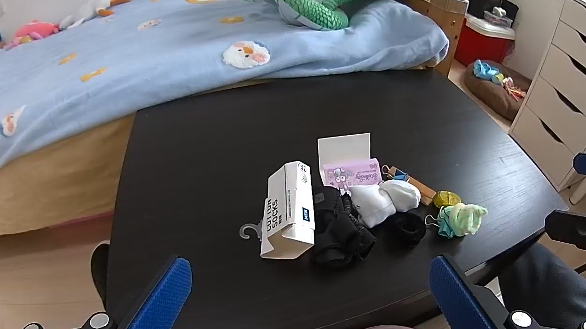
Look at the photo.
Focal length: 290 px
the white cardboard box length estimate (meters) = 0.086
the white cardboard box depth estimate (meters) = 0.228
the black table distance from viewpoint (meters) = 0.354
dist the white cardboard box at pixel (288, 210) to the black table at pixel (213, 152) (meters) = 0.175
